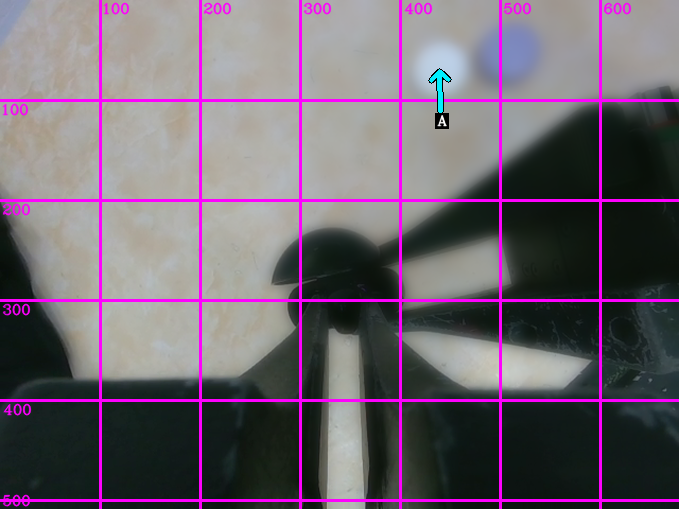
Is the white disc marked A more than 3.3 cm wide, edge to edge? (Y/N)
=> Y
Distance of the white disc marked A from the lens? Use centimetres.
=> 35.8 cm
